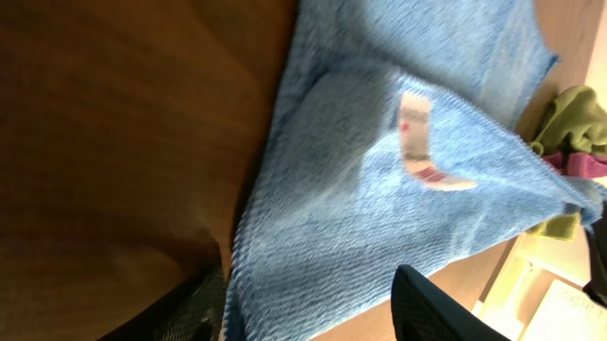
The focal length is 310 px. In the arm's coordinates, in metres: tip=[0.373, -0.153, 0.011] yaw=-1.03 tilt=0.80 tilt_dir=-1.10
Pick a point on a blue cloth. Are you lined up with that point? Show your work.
Blue cloth: at (342, 221)
Going straight down, the gripper lands at: (271, 254)
Offset right in the picture ≈ 0.034 m
Offset up in the picture ≈ -0.003 m
Picture right, in the arm's axes = (cos(yaw), sin(yaw)) = (cos(-1.03), sin(-1.03)) = (0.515, -0.857)
Picture up, in the arm's axes = (-sin(yaw), cos(yaw)) = (0.857, 0.515)
Move = offset right * picture right + offset up * picture up = 0.034 * (0.515, -0.857) + (-0.003) * (0.857, 0.515) = (0.015, -0.031) m
Target = tip + move = (0.373, -0.153) + (0.015, -0.031) = (0.388, -0.184) m
Distance to move = sqrt(0.015^2 + (-0.031)^2) = 0.034 m
Lined up (within 0.02 m)? 0.034 >= 0.02, so no
